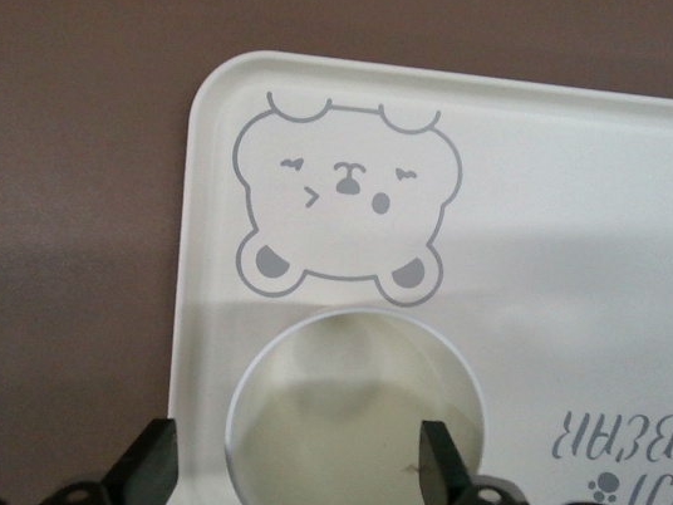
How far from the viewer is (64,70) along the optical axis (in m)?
0.212

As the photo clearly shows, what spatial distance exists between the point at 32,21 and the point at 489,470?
0.950ft

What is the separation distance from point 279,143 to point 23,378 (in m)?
0.154

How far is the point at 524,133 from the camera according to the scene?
230 mm

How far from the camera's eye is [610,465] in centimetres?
23.5

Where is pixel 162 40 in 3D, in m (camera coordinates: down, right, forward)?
(-0.094, -0.077, 0.216)

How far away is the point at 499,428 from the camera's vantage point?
9.02 inches

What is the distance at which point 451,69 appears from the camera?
0.229 meters

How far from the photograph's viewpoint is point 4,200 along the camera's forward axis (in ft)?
0.688

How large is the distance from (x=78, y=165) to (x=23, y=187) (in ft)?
0.085

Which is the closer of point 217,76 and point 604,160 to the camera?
point 217,76

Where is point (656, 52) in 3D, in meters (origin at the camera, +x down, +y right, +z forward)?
(-0.096, 0.154, 0.239)

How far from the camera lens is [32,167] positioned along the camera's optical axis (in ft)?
0.691

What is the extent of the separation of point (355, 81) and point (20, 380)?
0.200 meters

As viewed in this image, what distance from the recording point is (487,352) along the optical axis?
9.01 inches

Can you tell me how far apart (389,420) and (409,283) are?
2.49 inches

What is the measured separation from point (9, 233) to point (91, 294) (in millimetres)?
44

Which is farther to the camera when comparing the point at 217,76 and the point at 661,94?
the point at 661,94

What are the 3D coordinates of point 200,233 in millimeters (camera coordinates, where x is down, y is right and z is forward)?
(-8, -60, 212)

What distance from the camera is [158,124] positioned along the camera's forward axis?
216 mm

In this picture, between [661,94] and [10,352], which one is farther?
[661,94]
